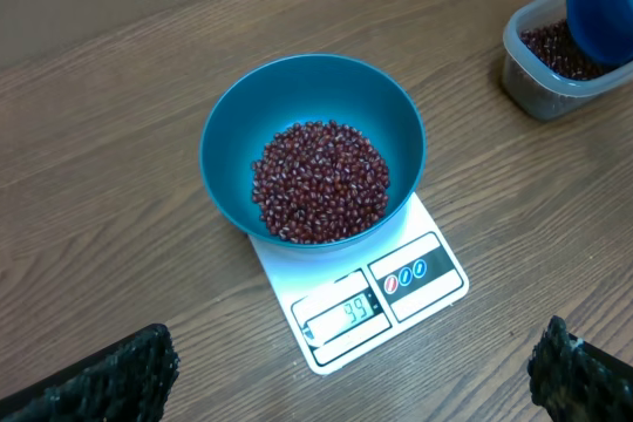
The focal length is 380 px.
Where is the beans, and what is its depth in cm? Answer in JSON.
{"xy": [321, 182], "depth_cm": 32.7}
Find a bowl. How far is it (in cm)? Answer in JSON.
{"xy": [224, 129], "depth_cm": 30.7}
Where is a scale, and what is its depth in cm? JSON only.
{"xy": [388, 287], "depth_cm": 32.8}
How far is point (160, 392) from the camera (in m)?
0.090
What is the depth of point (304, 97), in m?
0.349
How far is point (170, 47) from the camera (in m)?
0.460
